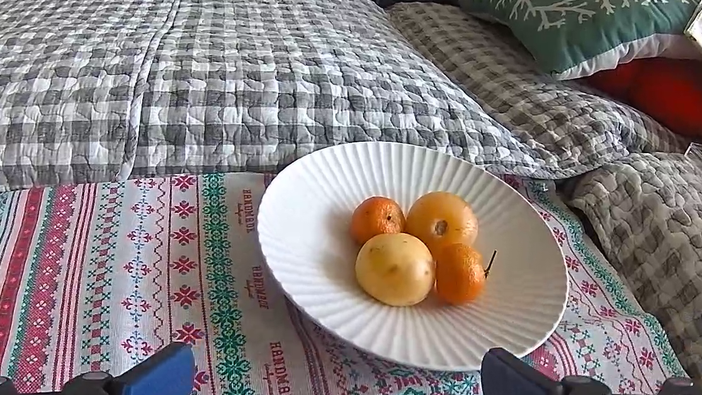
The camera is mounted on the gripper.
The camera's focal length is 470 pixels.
In a list sorted by increasing x-coordinate, would an object exactly at the image centre come after or before the patterned cloth @ (38, 287)?
After

Which way should I slide the picture under the crop box to centre the patterned cloth @ (38, 287), left or right?
Right

